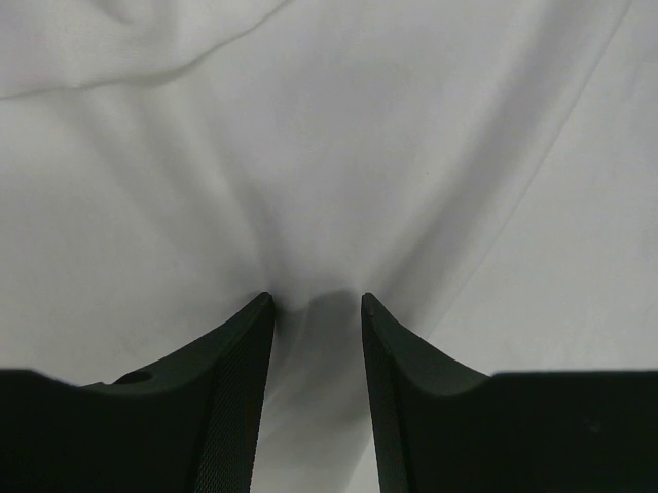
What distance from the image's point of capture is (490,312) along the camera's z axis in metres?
0.174

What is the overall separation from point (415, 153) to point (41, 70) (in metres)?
0.125

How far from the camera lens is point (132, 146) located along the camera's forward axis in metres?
0.131

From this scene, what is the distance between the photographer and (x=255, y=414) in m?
0.112

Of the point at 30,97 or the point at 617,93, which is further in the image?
the point at 617,93

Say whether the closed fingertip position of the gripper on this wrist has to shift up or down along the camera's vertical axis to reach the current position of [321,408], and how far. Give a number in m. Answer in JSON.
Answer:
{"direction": "down", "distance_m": 0.047}

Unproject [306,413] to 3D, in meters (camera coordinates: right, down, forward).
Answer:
(-0.010, 0.067, 0.166)

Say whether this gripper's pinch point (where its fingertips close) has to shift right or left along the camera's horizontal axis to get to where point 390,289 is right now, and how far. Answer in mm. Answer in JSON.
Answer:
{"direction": "right", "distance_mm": 30}

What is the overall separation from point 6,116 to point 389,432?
142 millimetres

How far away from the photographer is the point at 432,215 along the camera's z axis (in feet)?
0.516

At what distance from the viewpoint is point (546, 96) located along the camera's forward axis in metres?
0.155

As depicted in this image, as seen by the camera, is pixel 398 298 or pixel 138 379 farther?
pixel 398 298

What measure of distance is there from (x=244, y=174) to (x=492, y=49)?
0.333ft

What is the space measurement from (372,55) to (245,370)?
11.1 cm

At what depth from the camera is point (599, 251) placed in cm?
17.7

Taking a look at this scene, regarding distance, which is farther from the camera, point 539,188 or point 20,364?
point 539,188

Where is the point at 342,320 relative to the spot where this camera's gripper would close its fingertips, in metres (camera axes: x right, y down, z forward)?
(0.011, 0.009, 0.011)

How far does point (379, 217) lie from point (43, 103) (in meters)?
0.117

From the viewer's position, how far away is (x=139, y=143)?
13.2cm

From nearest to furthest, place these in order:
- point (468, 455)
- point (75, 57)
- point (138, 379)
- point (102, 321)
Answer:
1. point (468, 455)
2. point (138, 379)
3. point (75, 57)
4. point (102, 321)

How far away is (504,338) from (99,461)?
6.67 inches

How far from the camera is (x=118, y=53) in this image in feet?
0.408

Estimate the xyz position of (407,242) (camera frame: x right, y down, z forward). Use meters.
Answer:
(0.030, -0.003, 0.158)

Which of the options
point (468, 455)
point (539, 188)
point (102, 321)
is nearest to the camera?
point (468, 455)

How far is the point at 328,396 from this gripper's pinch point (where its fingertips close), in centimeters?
4.5

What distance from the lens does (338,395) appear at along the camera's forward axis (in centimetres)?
16.7

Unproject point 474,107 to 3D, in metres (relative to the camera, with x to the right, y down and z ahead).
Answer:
(0.054, -0.054, 0.150)
